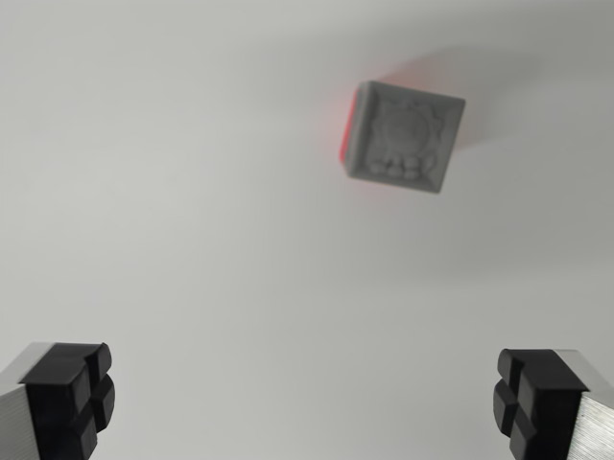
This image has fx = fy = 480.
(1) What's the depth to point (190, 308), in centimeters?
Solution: 41.6 centimeters
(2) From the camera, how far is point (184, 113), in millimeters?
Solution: 372 millimeters
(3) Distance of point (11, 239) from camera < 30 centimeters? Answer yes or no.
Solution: no
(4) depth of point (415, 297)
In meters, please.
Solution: 0.415 meters
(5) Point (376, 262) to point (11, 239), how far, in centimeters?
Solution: 29.9 centimeters
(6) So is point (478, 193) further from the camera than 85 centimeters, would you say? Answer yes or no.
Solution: no
